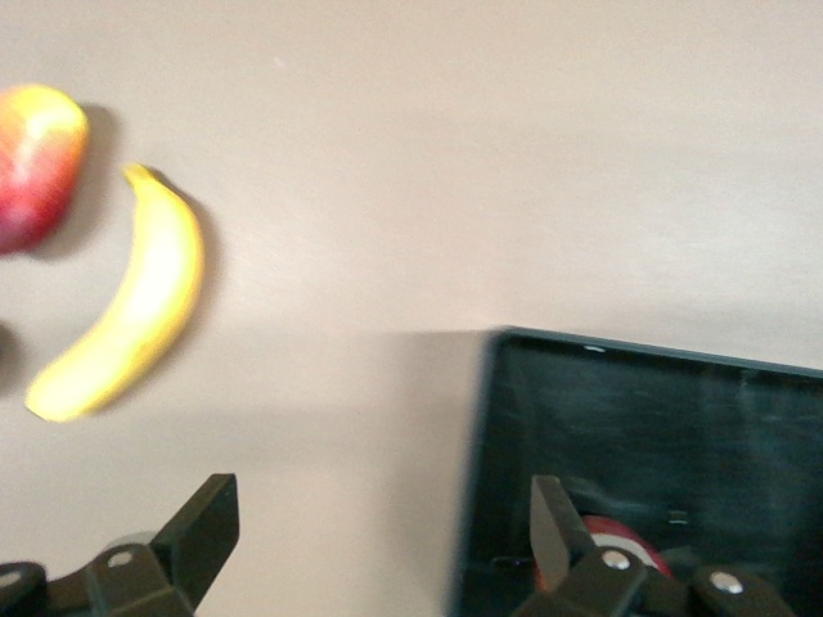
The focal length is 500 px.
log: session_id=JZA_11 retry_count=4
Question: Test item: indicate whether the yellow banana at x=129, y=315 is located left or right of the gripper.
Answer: left

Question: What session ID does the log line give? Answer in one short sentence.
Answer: The session ID is JZA_11.

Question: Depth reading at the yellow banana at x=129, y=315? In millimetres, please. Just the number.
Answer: 324

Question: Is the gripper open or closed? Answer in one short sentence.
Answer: The gripper is open.

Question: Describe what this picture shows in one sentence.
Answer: A robot gripper is above a pale surface with a banana and a red-and-yellow fruit on the left, and a dark tray holding a partly hidden red and white object at the lower right.

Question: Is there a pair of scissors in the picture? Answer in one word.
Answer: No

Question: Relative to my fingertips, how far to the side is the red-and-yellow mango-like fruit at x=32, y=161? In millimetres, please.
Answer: 234 left

